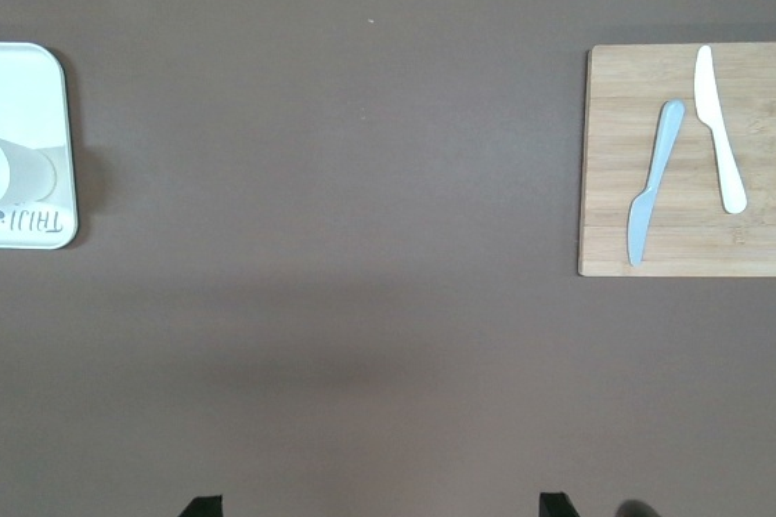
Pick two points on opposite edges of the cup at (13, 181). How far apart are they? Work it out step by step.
True size ≈ 6.4 cm
Edge pixels: (13, 143), (13, 203)
Size in pixels = 203 - 143 = 60 px
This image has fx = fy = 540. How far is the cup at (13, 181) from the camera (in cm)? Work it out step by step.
Distance from the camera = focal length · true size / size in pixels = 540 · 6.4 / 60 = 57.6 cm
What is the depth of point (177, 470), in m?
0.662
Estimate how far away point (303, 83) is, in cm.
57.5
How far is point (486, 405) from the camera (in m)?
0.630
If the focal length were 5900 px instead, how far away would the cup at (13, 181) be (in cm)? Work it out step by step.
Distance from the camera = focal length · true size / size in pixels = 5900 · 6.4 / 60 = 629.3 cm
